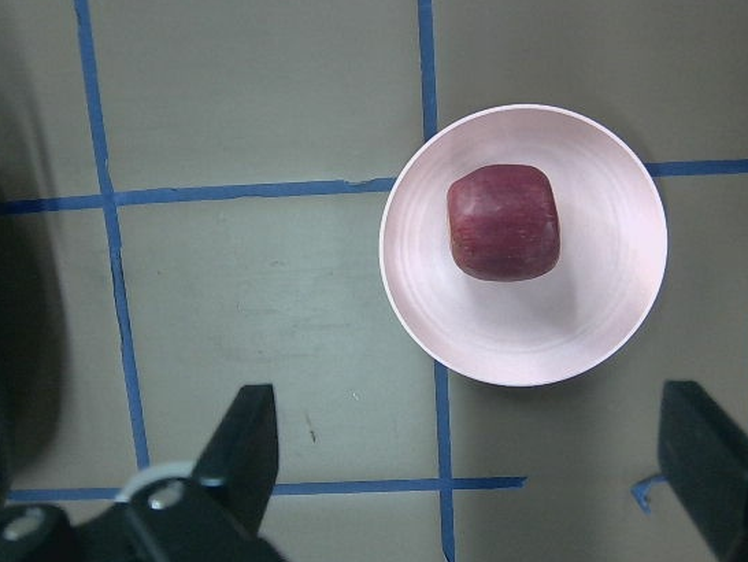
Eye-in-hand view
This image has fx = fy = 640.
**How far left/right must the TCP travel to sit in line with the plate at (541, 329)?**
7.0 centimeters right

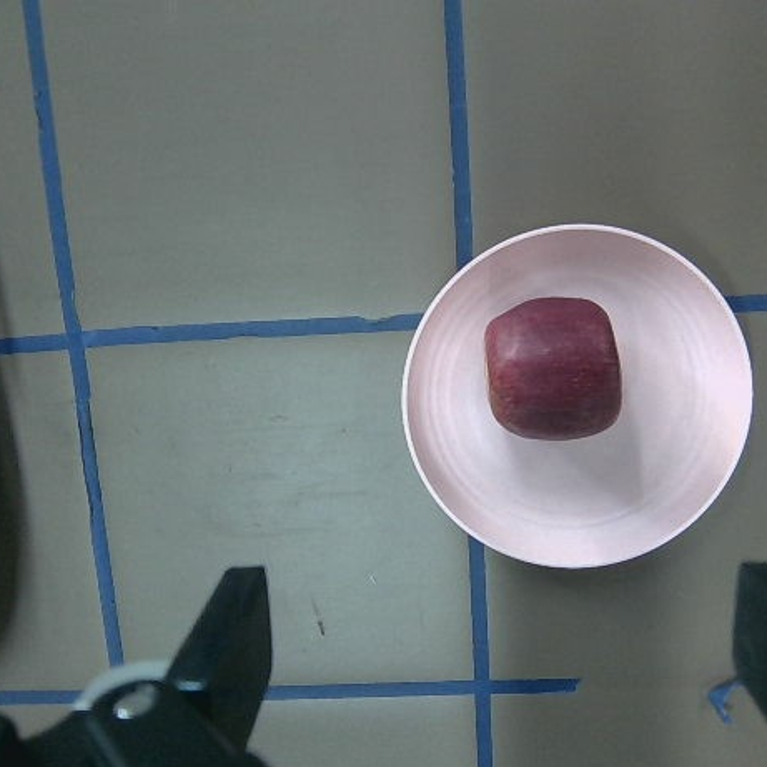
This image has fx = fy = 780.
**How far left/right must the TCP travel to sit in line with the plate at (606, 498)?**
7.9 centimeters right

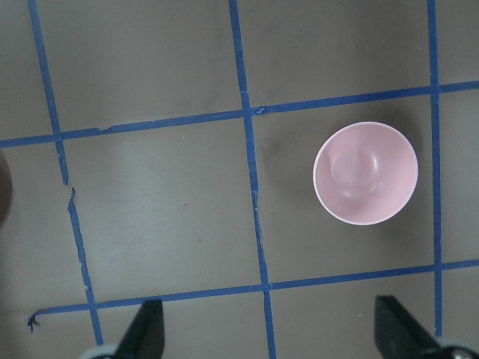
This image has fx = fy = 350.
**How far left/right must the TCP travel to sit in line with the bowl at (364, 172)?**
14.4 centimeters right

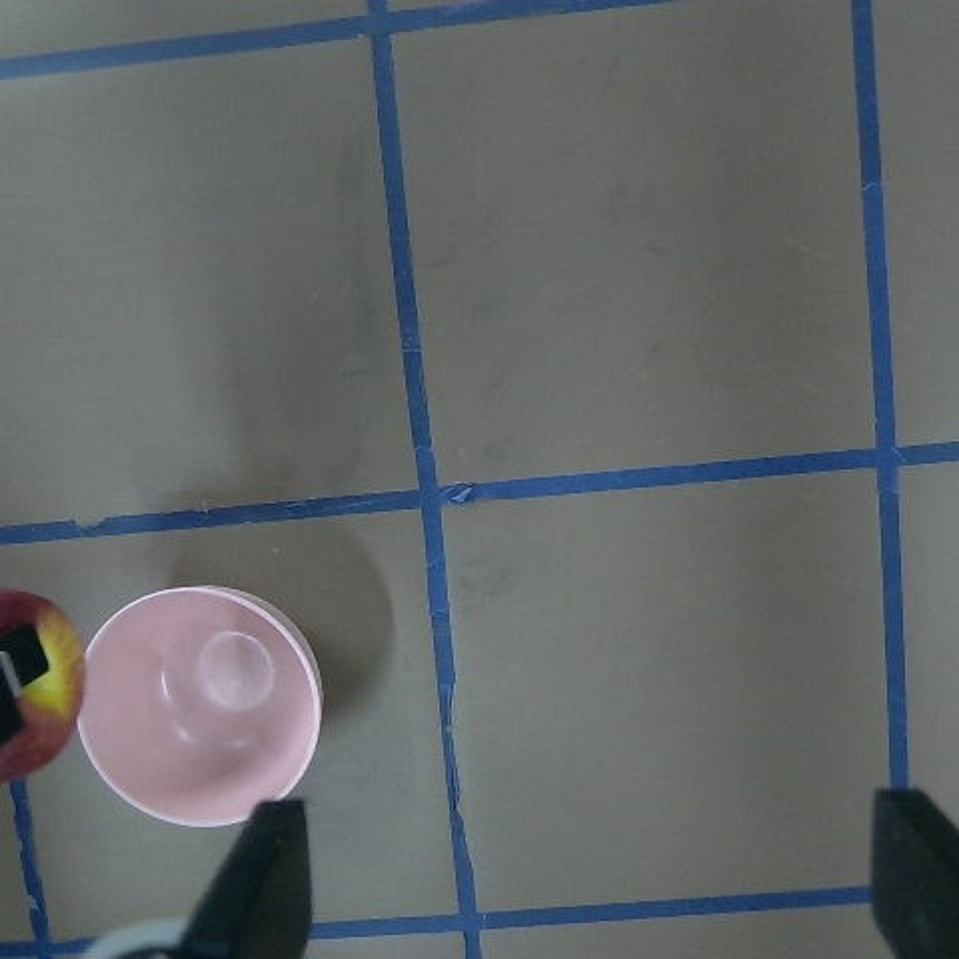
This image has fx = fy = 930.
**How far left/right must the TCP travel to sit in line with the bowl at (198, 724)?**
18.7 centimeters left

